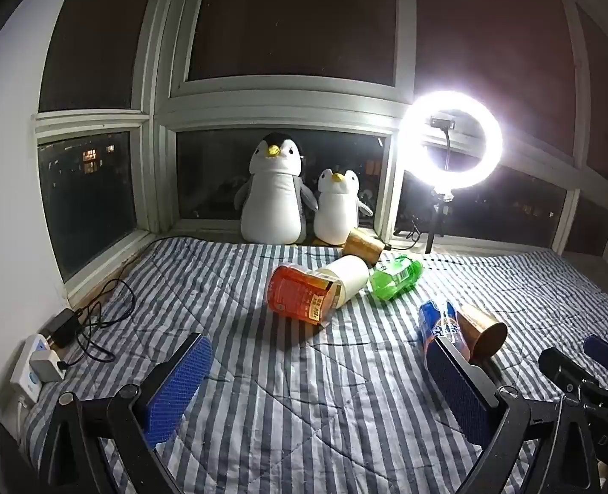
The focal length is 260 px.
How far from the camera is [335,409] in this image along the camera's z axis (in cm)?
26.5

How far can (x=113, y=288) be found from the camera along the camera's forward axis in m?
0.449

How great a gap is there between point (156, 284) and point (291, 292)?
0.302m

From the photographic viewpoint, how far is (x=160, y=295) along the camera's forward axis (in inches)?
17.66

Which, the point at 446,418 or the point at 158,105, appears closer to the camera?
the point at 446,418

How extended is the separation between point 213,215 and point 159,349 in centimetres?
56.5

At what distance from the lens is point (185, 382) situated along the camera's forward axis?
0.085 meters

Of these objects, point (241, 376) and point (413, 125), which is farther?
point (413, 125)

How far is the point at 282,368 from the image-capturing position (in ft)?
1.061

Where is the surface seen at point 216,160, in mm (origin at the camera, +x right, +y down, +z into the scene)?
(-272, -267, 748)

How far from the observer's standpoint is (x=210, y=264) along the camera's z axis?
56.9 centimetres

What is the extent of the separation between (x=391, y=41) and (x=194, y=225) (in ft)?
2.716

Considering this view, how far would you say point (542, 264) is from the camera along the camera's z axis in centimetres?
59.9

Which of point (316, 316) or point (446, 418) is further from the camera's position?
point (316, 316)

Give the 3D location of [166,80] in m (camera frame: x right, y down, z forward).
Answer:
(-0.411, -0.492, 0.581)

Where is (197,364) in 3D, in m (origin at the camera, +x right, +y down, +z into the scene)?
(-0.046, 0.049, 0.097)

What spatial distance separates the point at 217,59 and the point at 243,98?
172 mm

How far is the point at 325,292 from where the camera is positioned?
14.66 inches

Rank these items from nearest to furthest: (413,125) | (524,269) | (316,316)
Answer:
(316,316) → (413,125) → (524,269)

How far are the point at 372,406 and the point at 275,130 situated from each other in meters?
0.708

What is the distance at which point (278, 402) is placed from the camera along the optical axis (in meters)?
0.272

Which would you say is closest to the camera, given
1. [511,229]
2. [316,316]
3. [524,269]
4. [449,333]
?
[449,333]

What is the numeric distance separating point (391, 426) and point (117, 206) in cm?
81.9
